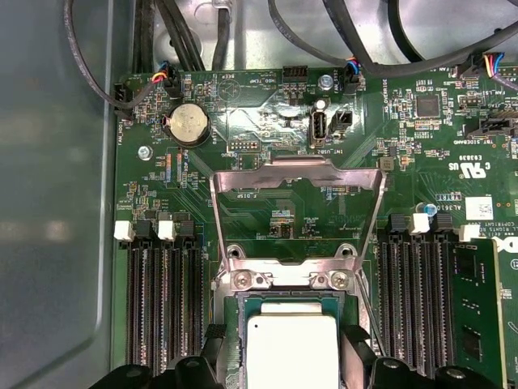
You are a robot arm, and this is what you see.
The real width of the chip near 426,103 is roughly 0.4 inches.
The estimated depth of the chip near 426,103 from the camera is 6.4 inches.
